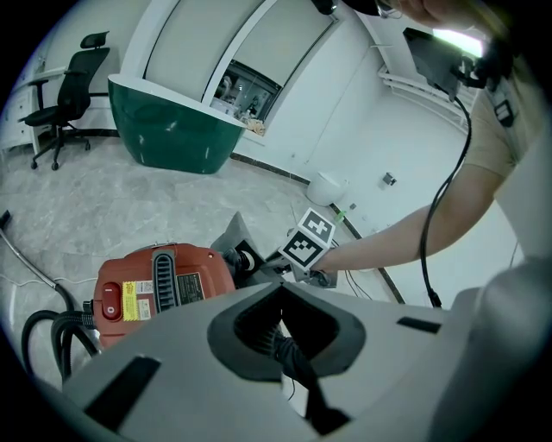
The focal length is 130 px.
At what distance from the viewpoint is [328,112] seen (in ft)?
5.146

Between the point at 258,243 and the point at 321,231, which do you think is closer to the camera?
the point at 321,231

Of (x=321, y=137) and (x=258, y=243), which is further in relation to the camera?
(x=321, y=137)

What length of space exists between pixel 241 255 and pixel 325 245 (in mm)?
209

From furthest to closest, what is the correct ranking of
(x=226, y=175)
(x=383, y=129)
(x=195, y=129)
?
(x=383, y=129), (x=226, y=175), (x=195, y=129)

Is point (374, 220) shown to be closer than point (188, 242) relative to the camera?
No

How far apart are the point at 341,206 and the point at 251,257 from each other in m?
2.267

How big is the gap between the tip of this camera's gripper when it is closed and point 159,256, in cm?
18.5

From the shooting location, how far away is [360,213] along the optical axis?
1980 mm

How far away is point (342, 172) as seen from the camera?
2179mm

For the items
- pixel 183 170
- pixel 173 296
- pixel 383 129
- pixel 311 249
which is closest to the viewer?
pixel 173 296

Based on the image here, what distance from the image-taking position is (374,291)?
49.88 inches

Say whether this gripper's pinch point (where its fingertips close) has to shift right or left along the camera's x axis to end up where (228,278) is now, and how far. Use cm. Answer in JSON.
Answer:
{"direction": "left", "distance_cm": 9.8}

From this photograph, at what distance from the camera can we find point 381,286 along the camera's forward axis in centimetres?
142.3

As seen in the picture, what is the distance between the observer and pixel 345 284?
44.36 inches

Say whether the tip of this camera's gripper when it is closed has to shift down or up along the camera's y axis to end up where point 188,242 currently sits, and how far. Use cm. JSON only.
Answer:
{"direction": "down", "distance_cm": 6.4}

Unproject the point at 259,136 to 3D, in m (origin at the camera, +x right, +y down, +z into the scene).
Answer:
(-0.263, -1.118, 1.561)

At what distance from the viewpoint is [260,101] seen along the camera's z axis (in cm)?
137.6

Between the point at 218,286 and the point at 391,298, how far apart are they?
7.424ft

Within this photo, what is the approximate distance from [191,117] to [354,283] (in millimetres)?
1993

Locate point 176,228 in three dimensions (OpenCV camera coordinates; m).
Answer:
(-0.582, 0.044, 0.632)

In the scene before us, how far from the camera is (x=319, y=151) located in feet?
6.803

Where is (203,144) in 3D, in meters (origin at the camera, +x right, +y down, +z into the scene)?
(-0.580, -0.590, 0.850)

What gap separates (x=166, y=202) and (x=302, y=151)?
197.6 cm

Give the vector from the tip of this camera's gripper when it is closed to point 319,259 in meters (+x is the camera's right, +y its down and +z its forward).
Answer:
(0.069, 0.020, 0.127)

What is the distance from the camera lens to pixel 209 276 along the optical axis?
19.9cm

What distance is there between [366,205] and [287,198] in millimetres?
1351
